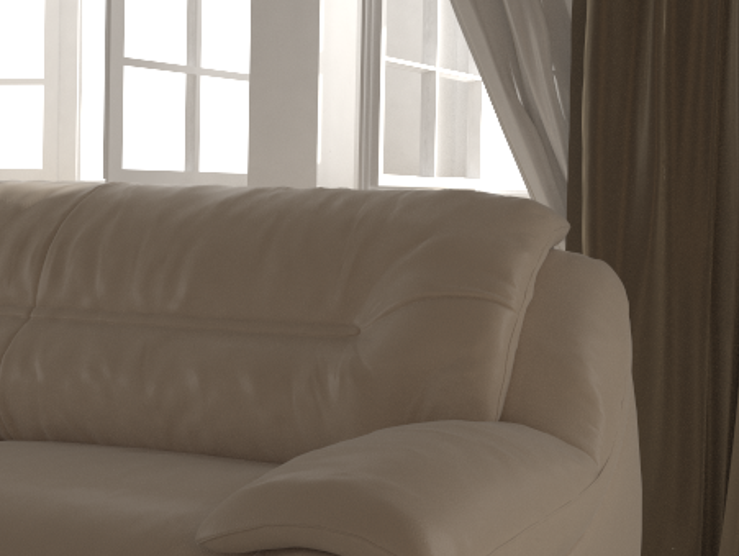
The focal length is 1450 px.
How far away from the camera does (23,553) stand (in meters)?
1.93

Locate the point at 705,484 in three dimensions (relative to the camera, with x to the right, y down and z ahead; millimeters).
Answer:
(677, 418, 2895)

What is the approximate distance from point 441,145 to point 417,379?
1.79 meters

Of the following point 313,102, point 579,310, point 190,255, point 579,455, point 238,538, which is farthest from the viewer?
point 313,102

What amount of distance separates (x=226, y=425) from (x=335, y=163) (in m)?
1.49

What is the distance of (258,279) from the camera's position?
247 cm

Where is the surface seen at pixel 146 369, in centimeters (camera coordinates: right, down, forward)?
(-36, 15, 246)

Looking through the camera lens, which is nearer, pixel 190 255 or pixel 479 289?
pixel 479 289

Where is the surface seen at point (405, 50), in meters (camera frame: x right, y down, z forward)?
(0.10, -0.62, 3.95)

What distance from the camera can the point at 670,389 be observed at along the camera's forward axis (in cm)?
287

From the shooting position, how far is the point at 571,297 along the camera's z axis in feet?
7.89

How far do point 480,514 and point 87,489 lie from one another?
57 cm

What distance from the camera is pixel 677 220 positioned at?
2851 millimetres

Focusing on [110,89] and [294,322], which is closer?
[294,322]

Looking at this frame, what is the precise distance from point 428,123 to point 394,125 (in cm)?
32

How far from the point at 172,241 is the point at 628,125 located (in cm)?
92

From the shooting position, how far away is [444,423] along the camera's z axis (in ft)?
6.81

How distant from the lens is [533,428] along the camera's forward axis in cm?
224

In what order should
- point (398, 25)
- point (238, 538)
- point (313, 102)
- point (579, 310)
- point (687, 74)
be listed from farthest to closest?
point (398, 25)
point (313, 102)
point (687, 74)
point (579, 310)
point (238, 538)

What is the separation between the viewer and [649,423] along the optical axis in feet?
9.29

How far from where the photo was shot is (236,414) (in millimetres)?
2364

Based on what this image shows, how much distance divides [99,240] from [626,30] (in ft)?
3.57

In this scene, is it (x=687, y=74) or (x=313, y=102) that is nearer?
(x=687, y=74)
